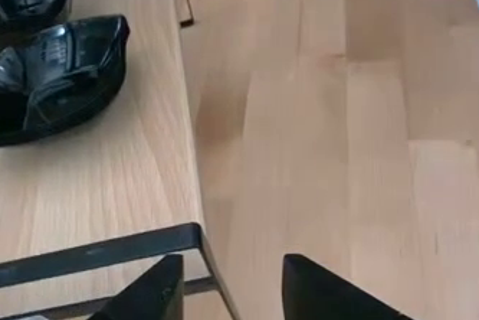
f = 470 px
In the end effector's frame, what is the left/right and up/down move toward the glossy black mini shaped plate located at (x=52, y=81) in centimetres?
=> 8.4 left and 2.7 up
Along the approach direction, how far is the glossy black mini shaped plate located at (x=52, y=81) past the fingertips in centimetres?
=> 17.4
